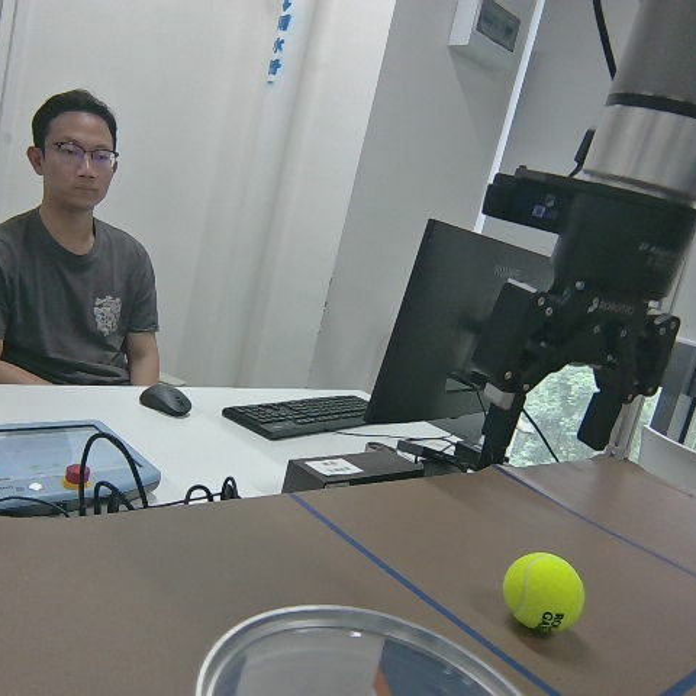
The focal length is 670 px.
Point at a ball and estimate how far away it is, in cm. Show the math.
Location: (543, 587)
Edges: (503, 593), (583, 593)
Size in the image = 583 − 503 = 80 px
True size ≈ 6.7 cm
Depth = focal length × true size ÷ size in the image = 670 × 6.7 ÷ 80 = 56.1 cm
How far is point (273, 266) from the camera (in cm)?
258.4
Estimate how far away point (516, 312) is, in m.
0.40
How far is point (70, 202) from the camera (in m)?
1.50
